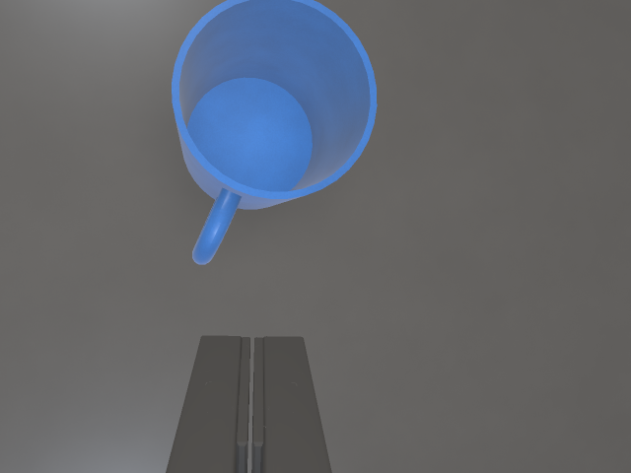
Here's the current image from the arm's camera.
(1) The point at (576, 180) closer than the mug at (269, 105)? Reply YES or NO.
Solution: NO
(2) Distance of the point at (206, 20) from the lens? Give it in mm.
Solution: Looks like 201 mm.
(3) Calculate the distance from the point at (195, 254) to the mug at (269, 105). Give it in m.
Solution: Straight line: 0.126 m.
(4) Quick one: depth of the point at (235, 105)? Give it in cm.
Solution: Roughly 31.3 cm.
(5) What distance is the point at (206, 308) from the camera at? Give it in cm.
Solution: It's about 31.5 cm away.
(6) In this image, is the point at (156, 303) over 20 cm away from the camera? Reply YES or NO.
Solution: YES
